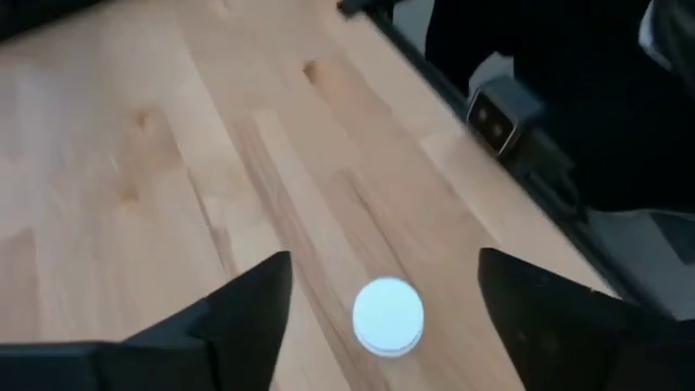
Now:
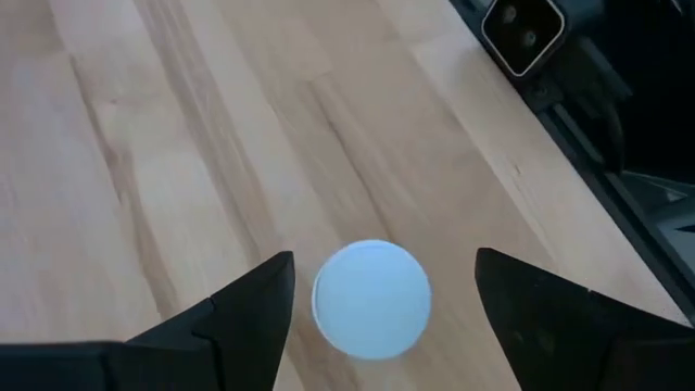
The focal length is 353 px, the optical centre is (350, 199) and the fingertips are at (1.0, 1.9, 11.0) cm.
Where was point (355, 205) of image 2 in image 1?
[383, 259]
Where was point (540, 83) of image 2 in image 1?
[517, 157]
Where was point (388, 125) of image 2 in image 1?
[402, 198]
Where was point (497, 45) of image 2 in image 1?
[481, 132]
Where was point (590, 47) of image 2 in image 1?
[540, 134]
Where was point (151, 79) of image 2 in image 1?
[238, 178]
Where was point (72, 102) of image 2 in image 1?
[189, 198]
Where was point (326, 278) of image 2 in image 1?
[359, 304]
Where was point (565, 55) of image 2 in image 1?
[525, 140]
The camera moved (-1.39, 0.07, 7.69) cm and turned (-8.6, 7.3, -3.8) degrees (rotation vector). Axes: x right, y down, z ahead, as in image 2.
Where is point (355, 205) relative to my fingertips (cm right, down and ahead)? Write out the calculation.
In image 1: (383, 259)
Lens distortion: small
Corrected for the turn = (383, 259) rotated by (8.6, -7.3, 3.8) degrees = (335, 206)
Shift in x = 335 - 355 = -20 px
Pixels from centre = 335 - 350 = -15 px
Depth = (focal length * move right - pixels from centre * move ahead) / shift = (353 * (-1.39) - (-15) * 7.69) / (-20) = (-490.67 - (-115.35)) / (-20) = -375.32 / (-20) = 18.8 cm
Right of the camera = (x - centre x) * depth / focal length = (355 - 350) * 18.8 / 353 = 0.3 cm
Down from the camera = (y - centre y) * depth / focal length = (205 - 199) * 18.8 / 353 = 0.3 cm
Offset = (right, down, depth) - fingertips = (0.3, 0.3, 18.8) - (1.0, 1.9, 11.0) = (-0.7, -1.6, 7.8) cm
Would the fingertips close on that exact spot? no
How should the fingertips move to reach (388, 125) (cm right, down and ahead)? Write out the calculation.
In image 1: (402, 198)
Lens distortion: small
Corrected for the turn = (402, 198) rotated by (8.6, -7.3, 3.8) degrees = (359, 147)
Shift in x = 359 - 388 = -29 px
Pixels from centre = 359 - 350 = 9 px
Depth = (focal length * move right - pixels from centre * move ahead) / shift = (353 * (-1.39) - 9 * 7.69) / (-29) = (-490.67 - 69.21) / (-29) = -559.88 / (-29) = 19.3 cm
Right of the camera = (x - centre x) * depth / focal length = (388 - 350) * 19.3 / 353 = 2.1 cm
Down from the camera = (y - centre y) * depth / focal length = (125 - 199) * 19.3 / 353 = -4.0 cm
Offset = (right, down, depth) - fingertips = (2.1, -4.0, 19.3) - (1.0, 1.9, 11.0) = (1.1, -5.9, 8.3) cm
Would the fingertips close on that exact spot? no
